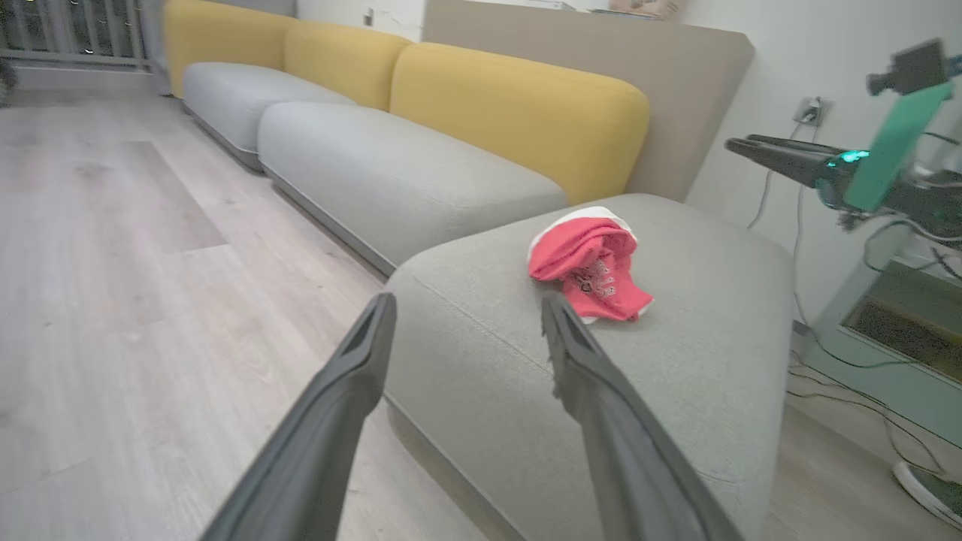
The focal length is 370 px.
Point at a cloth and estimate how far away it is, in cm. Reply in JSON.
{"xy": [579, 252], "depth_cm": 47.3}
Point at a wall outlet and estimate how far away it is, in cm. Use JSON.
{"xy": [813, 107], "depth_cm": 114.2}
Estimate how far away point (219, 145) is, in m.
1.850
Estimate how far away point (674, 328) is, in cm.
50.4
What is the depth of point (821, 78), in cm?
112.2
